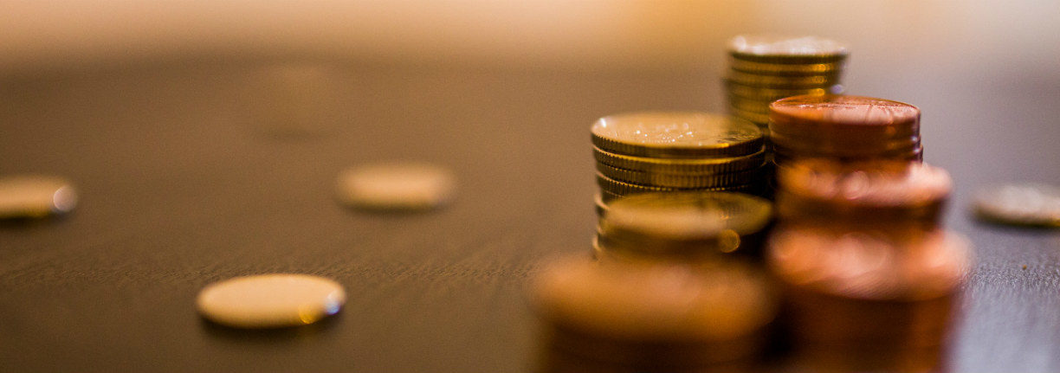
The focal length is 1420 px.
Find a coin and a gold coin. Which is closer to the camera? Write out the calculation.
Coin: at (654, 301), depth ≈ 14.3 cm
Gold coin: at (676, 136), depth ≈ 18.8 cm
Comparison: 14.3 < 18.8
Closer: coin
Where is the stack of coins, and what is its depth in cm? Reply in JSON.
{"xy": [676, 152], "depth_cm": 17.7}
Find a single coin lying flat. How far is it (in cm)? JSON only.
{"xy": [270, 300], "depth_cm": 17.5}
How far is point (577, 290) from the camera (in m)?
0.146
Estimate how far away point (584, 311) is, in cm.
14.2
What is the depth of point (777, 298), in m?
0.151
